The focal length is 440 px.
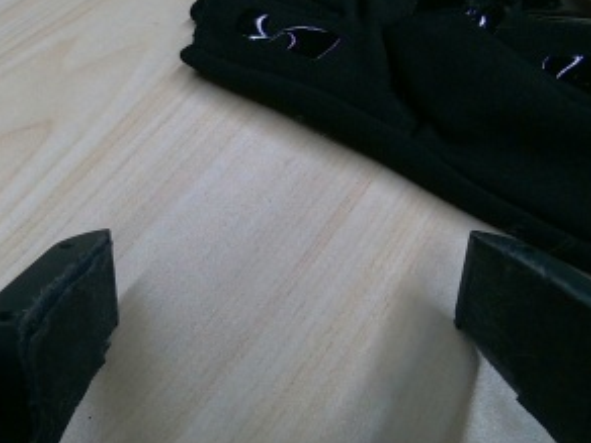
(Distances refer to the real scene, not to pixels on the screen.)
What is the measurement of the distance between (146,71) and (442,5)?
102mm

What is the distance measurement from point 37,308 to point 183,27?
0.400ft

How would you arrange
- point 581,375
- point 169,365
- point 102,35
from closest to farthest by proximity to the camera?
point 581,375, point 169,365, point 102,35

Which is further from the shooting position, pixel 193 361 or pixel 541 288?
pixel 193 361

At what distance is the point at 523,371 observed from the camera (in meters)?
0.078

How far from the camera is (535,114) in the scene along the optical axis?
112 millimetres

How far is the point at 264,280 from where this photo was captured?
0.361 ft

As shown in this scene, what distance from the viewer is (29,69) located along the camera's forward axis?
136mm

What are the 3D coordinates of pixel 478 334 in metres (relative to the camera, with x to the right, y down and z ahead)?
(0.035, 0.022, 0.089)

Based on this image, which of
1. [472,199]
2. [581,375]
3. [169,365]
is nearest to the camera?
[581,375]

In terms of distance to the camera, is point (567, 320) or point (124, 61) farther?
point (124, 61)

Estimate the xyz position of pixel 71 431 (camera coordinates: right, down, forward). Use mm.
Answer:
(-48, 45, 89)

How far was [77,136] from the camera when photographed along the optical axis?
0.125 meters

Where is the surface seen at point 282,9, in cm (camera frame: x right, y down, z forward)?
(-0.5, -7.4, 15.4)

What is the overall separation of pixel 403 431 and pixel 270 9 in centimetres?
13.6

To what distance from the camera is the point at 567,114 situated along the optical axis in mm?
111

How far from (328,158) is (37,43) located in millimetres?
107

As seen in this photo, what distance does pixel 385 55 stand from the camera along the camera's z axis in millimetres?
135

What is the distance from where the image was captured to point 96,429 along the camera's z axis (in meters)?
0.090

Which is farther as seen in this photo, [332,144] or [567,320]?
[332,144]

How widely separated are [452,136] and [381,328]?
5.9cm

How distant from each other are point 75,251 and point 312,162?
0.072 meters

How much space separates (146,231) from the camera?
113 mm
